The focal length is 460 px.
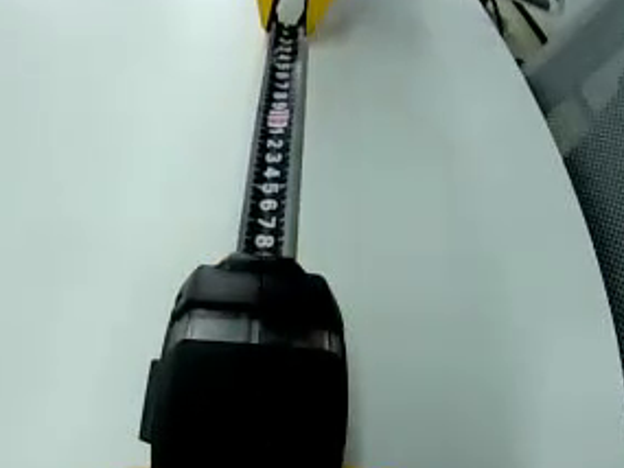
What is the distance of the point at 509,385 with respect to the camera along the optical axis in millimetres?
196

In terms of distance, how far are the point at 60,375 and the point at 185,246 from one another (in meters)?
0.08

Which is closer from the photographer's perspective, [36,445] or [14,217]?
[36,445]

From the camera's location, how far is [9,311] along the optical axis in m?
0.17

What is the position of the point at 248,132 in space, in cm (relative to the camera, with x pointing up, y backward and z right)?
(5.8, -25.5, -3.5)

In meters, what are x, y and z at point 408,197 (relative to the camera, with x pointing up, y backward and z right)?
(0.020, -0.248, 0.053)

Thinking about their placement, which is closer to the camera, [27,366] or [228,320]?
[228,320]

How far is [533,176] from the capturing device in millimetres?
282

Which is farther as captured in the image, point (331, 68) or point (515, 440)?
point (331, 68)

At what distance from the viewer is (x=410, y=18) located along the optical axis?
0.38 meters

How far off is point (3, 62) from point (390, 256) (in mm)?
300

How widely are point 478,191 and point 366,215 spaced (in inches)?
3.05

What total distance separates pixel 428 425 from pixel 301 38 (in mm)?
261

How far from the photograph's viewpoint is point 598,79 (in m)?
0.32

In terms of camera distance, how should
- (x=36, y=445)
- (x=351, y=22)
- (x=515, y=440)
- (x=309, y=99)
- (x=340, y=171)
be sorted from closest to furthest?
1. (x=36, y=445)
2. (x=515, y=440)
3. (x=340, y=171)
4. (x=309, y=99)
5. (x=351, y=22)

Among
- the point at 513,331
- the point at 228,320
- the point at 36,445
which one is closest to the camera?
the point at 228,320

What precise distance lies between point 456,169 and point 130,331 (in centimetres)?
20.2

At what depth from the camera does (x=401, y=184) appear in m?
0.25

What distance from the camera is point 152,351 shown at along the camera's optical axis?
0.577 feet

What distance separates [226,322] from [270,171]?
149 mm

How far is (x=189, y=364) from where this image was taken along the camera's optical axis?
0.09 metres

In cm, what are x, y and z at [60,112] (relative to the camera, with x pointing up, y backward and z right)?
(7.6, -24.3, -15.0)

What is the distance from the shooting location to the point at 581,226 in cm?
26.6
